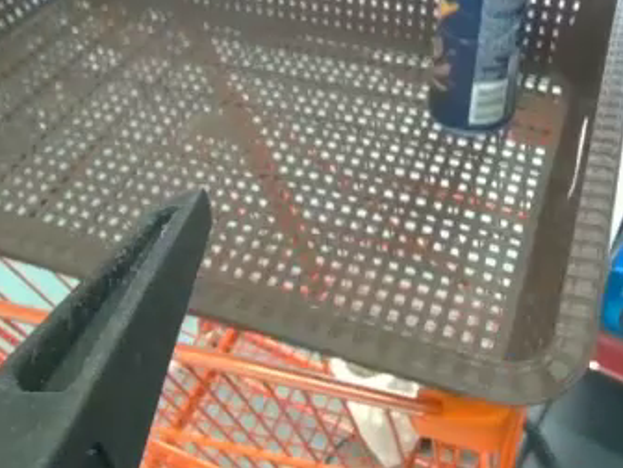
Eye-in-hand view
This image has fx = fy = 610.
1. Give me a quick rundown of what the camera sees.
A brown perforated plastic tray or basket sits on top of an orange wire shopping cart. A dark blue cylindrical can stands in the tray near the top right. A dark gripper finger comes in from the lower left.
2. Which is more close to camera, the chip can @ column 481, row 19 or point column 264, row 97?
The chip can @ column 481, row 19
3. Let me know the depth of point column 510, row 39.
36.7 cm
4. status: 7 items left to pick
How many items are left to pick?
7 items
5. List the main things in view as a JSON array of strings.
["brown perforated tray", "dark blue cylindrical can", "orange wire cart", "whitish item in the cart", "dark gripper finger"]
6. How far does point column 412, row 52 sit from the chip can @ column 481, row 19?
15.0 cm
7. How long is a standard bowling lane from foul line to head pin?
60 feet, about 18.3 m
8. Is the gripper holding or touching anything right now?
It doesn't appear to be holding anything.
